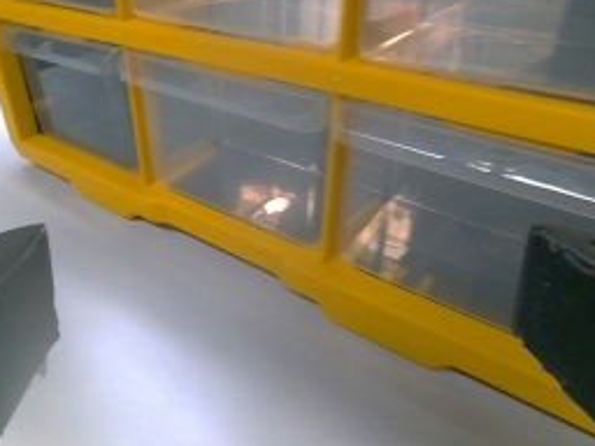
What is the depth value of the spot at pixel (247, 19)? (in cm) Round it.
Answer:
21 cm.
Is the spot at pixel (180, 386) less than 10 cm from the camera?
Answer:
No.
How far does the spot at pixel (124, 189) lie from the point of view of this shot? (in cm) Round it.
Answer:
29 cm or so.
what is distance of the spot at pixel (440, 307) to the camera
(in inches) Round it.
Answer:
It's roughly 9 in from the lens.
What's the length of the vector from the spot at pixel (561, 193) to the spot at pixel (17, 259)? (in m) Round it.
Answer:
Close to 0.15 m.
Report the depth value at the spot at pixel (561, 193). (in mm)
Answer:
Its depth is about 165 mm.
